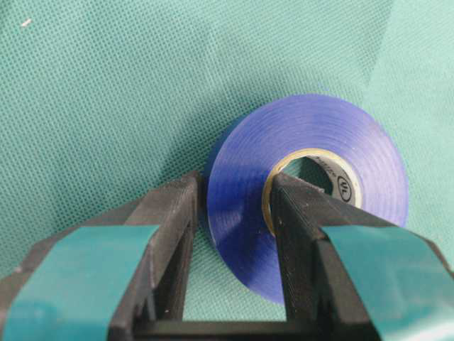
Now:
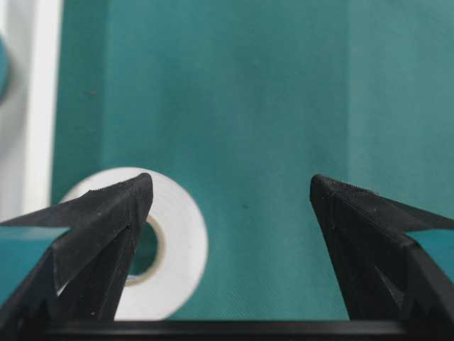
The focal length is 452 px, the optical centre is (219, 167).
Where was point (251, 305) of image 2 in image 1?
out of view
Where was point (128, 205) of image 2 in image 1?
on the gripper
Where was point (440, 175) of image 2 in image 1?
out of view
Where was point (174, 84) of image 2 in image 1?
[68, 193]
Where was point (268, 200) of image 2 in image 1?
out of view
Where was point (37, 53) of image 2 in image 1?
out of view
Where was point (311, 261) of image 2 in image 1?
out of view
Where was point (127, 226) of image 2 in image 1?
on the gripper
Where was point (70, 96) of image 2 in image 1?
out of view
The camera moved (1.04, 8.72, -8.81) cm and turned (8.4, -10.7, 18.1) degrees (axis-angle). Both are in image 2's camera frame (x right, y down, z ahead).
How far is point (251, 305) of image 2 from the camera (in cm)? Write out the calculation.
Match in image 1: out of view, so can't triangulate
Depth by eye ≈ 23.3 cm
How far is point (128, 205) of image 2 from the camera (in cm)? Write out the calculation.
Match in image 1: it moves with the camera, so can't triangulate
Depth by eye ≈ 14.1 cm
